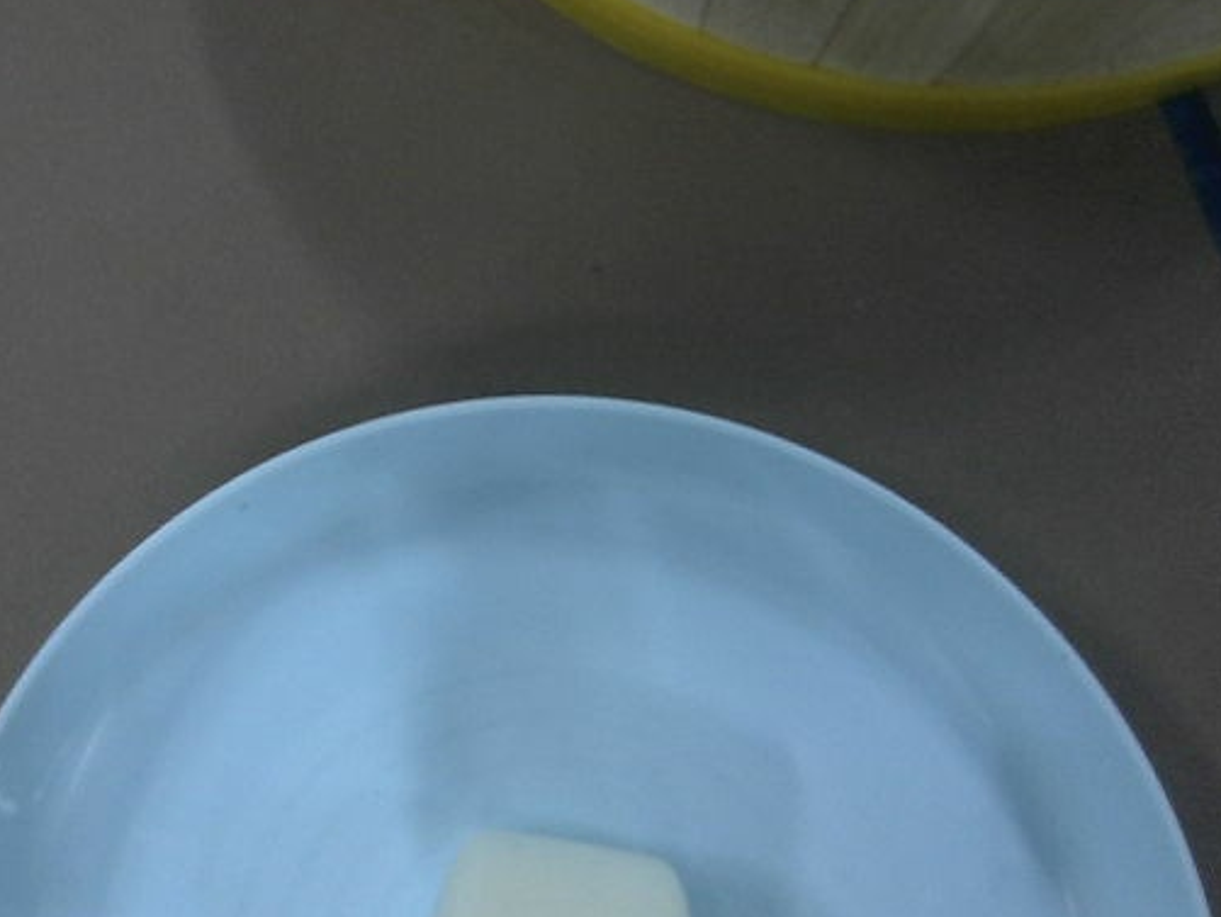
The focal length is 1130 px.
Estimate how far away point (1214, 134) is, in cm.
18.3
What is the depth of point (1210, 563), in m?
0.18
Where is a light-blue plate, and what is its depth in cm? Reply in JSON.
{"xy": [597, 619], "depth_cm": 17.8}
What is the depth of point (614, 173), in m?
0.19
